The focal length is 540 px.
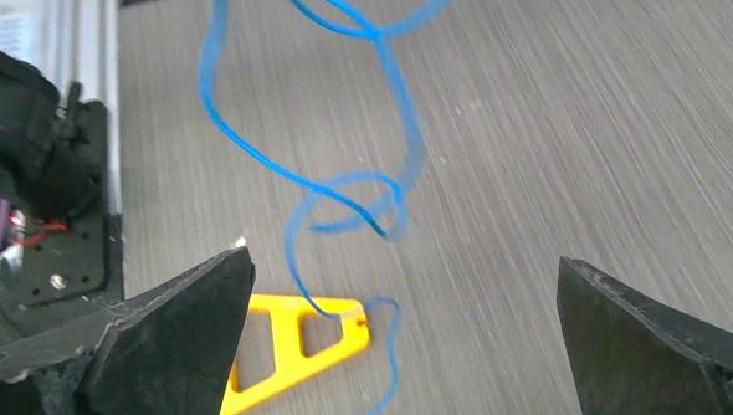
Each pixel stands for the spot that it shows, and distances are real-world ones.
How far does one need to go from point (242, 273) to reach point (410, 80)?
15.91 inches

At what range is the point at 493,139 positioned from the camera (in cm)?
48.0

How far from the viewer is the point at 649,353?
0.089 meters

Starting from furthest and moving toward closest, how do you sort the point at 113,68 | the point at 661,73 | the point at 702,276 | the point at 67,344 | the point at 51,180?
the point at 113,68
the point at 661,73
the point at 51,180
the point at 702,276
the point at 67,344

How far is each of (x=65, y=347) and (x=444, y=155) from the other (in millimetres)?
415

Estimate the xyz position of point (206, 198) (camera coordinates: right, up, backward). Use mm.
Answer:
(-141, 8, -491)

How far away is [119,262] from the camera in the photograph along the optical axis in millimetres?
471

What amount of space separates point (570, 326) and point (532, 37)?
0.457 m

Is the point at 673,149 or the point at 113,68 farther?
the point at 113,68

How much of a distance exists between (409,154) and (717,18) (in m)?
0.348

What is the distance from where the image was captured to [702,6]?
520 mm

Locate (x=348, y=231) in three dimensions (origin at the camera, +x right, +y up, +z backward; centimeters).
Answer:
(-1.4, -2.0, -45.8)

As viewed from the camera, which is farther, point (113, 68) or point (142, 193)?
point (113, 68)

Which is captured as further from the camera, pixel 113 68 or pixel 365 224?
pixel 113 68

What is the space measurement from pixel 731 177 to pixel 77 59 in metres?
0.646

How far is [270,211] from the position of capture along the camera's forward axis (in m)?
0.476

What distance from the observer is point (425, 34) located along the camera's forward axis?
1.793ft

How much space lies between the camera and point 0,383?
0.212ft

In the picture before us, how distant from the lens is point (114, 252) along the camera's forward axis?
47.5 centimetres

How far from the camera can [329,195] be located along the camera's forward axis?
0.475m

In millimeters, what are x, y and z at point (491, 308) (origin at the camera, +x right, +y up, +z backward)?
(98, -79, -412)

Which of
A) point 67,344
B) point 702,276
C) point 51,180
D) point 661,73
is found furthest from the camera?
point 661,73

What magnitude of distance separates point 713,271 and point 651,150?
116mm
